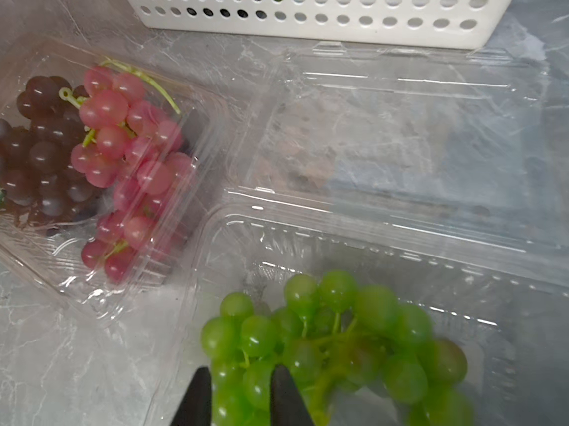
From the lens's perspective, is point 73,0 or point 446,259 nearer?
point 446,259

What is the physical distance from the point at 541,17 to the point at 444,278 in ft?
0.59

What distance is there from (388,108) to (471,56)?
0.06 metres

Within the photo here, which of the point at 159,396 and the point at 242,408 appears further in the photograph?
the point at 159,396

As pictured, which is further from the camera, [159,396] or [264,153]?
[264,153]

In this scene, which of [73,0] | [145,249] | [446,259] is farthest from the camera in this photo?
[73,0]

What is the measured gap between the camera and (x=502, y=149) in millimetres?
218

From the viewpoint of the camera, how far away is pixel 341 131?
0.23m

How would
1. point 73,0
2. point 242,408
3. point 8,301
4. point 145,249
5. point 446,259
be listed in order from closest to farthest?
point 242,408
point 145,249
point 446,259
point 8,301
point 73,0

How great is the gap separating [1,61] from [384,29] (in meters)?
0.37

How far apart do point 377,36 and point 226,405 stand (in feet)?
0.75

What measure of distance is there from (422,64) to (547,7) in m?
0.09

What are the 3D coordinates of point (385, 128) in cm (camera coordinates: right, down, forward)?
(6.5, -5.3, 23.2)

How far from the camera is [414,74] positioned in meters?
0.24

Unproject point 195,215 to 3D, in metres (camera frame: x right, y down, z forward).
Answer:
(-0.064, 0.001, 0.230)

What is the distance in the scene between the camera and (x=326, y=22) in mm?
231

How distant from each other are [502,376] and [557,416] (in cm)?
2.4

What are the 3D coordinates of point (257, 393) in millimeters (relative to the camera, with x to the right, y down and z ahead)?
(-14, 77, 158)

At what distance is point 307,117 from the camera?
0.24 meters

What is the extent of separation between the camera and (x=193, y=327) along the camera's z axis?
0.21 m

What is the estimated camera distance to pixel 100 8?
0.31 meters

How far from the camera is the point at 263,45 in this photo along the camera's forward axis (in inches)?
10.47

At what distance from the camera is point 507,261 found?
7.88 inches
